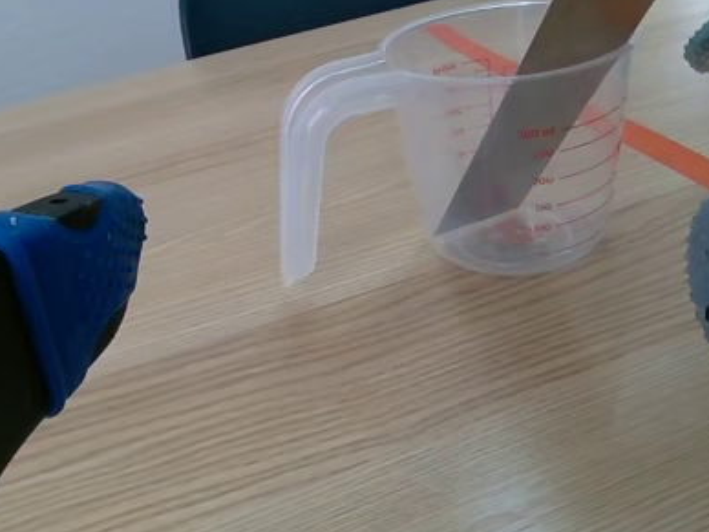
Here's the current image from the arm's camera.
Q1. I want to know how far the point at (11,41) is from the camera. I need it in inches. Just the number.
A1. 39.2

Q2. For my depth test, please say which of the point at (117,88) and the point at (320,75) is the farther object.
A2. point at (117,88)

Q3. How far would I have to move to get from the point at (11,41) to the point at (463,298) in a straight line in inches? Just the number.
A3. 37.4

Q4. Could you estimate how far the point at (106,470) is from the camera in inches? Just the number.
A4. 9.1

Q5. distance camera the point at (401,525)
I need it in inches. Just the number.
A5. 7.9

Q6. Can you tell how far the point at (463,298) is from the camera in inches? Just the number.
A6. 11.0

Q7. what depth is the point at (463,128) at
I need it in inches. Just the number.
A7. 9.5

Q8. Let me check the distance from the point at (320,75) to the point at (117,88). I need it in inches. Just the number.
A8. 15.1

